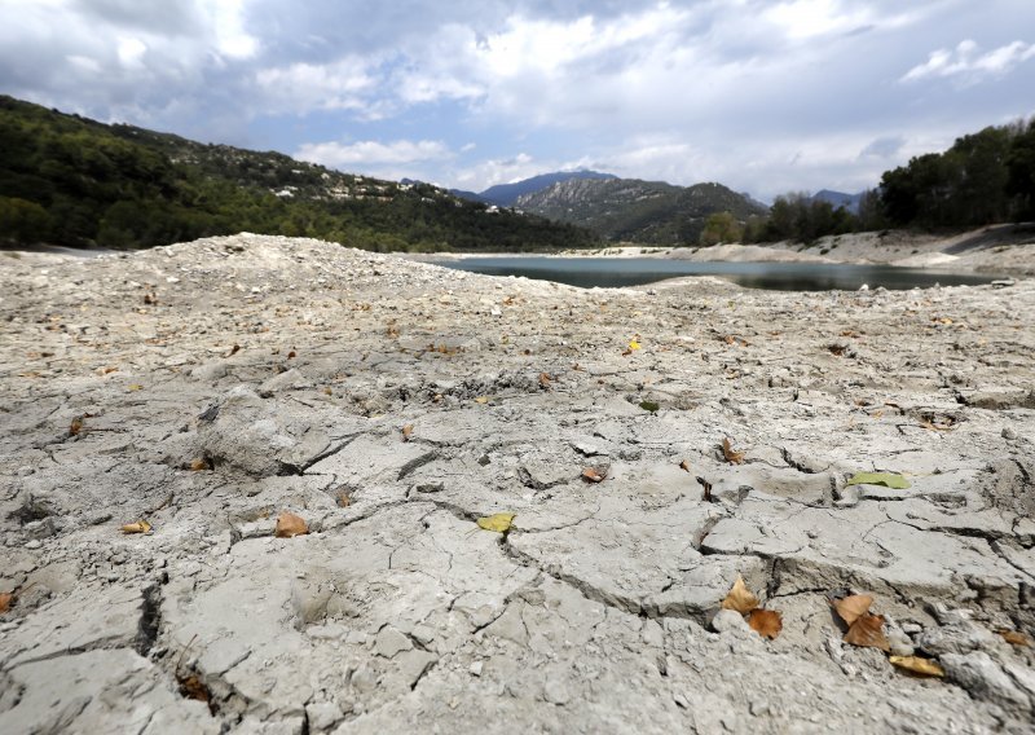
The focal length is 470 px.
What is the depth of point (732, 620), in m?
0.483
